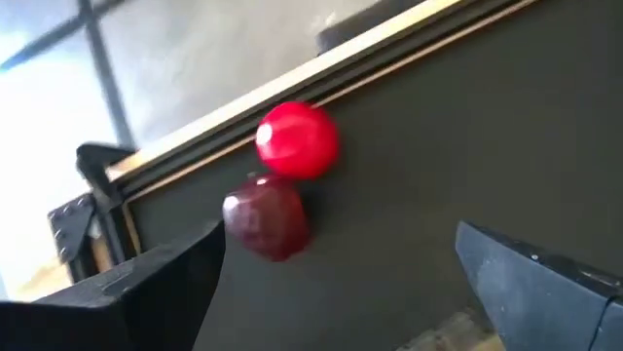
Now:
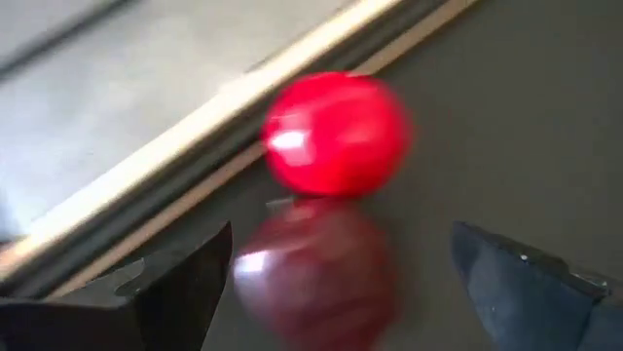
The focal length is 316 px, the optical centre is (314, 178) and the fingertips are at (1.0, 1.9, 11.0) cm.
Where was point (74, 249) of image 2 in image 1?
[161, 165]
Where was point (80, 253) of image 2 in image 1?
[164, 169]
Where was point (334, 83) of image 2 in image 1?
[288, 112]
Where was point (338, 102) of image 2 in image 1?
[285, 126]
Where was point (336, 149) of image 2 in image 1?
[283, 153]
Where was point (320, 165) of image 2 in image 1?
[275, 159]
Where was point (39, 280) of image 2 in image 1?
[138, 181]
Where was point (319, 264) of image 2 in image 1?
[263, 211]
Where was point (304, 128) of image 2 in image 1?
[268, 137]
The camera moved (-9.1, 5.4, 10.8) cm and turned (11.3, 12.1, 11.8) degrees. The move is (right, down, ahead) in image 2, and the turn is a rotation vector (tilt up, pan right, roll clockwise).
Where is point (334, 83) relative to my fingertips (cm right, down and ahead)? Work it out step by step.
Match in image 1: (288, 112)
Lens distortion: small
With the camera's turn undone = (288, 112) rotated by (-11.3, -12.1, -11.8) degrees = (213, 187)
Shift in x = 213 - 334 = -121 px
Pixels from centre = 213 - 314 = -101 px
Depth = (focal length * move right - pixels from centre * move ahead) / shift = (316 * (-9.1) - (-101) * 10.8) / (-121) = (-2875.6 - (-1090.8)) / (-121) = -1784.8 / (-121) = 14.8 cm
Right of the camera = (x - centre x) * depth / focal length = (334 - 314) * 14.8 / 316 = 0.9 cm
Down from the camera = (y - centre y) * depth / focal length = (83 - 178) * 14.8 / 316 = -4.4 cm
Offset = (right, down, depth) - fingertips = (0.9, -4.4, 14.8) - (1.0, 1.9, 11.0) = (-0.1, -6.3, 3.8) cm
If I closed now, would that point be between the fingertips? no
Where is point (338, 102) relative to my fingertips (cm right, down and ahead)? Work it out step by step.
Match in image 1: (285, 126)
Lens distortion: small
With the camera's turn undone = (285, 126) rotated by (-11.3, -12.1, -11.8) degrees = (212, 202)
Shift in x = 212 - 338 = -126 px
Pixels from centre = 212 - 314 = -102 px
Depth = (focal length * move right - pixels from centre * move ahead) / shift = (316 * (-9.1) - (-102) * 10.8) / (-126) = (-2875.6 - (-1101.6)) / (-126) = -1774 / (-126) = 14.1 cm
Right of the camera = (x - centre x) * depth / focal length = (338 - 314) * 14.1 / 316 = 1.1 cm
Down from the camera = (y - centre y) * depth / focal length = (102 - 178) * 14.1 / 316 = -3.4 cm
Offset = (right, down, depth) - fingertips = (1.1, -3.4, 14.1) - (1.0, 1.9, 11.0) = (0.1, -5.3, 3.1) cm
If I closed now, would that point be between the fingertips? no
